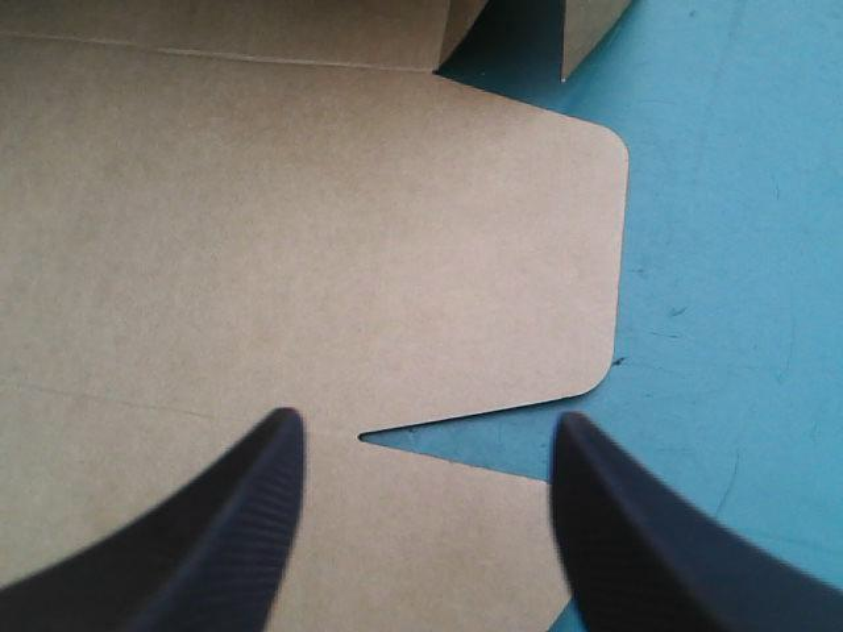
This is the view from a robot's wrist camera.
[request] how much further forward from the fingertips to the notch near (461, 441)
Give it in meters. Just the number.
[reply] 0.118
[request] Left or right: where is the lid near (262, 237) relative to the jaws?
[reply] left
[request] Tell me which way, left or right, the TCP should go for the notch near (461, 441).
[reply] right
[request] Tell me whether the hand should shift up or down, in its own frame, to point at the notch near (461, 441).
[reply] down
